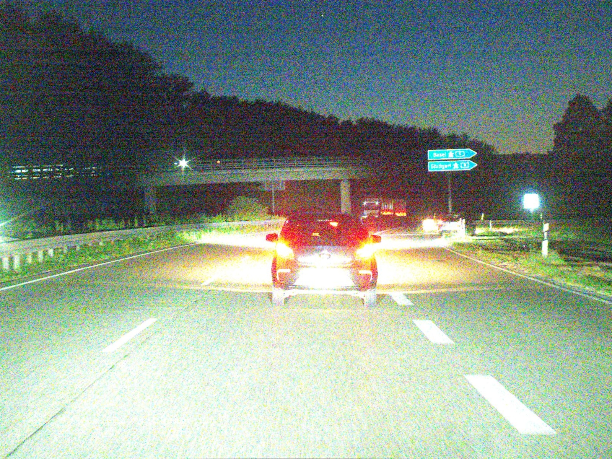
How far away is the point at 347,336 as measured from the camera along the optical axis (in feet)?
52.1

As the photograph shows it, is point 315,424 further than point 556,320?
No

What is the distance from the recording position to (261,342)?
49.0 ft

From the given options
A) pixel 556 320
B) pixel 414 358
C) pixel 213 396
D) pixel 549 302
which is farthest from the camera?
pixel 549 302

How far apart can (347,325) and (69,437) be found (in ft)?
28.9

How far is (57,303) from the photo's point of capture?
20505 millimetres

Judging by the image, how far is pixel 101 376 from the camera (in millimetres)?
11743

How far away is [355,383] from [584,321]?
24.8 ft

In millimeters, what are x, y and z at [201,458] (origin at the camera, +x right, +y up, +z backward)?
(-646, -1402, -8083)

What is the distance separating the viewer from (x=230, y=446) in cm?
845

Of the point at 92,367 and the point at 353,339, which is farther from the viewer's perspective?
the point at 353,339

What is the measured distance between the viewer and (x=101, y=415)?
31.9 feet

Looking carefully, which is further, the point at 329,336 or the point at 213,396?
the point at 329,336

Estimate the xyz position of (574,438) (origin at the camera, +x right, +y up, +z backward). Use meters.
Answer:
(1.83, -1.42, -8.98)

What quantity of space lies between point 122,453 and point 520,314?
1189 cm

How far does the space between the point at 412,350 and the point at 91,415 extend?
549cm

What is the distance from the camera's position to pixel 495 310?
20.2 metres

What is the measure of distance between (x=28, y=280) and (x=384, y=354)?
555 inches

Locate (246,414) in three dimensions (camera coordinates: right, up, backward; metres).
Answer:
(-0.44, -1.37, -9.81)

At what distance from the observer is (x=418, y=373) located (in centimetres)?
1242

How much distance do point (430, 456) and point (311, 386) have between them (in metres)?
3.27

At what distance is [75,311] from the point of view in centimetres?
1894

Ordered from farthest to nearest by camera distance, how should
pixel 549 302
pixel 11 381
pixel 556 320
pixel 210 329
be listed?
pixel 549 302 → pixel 556 320 → pixel 210 329 → pixel 11 381
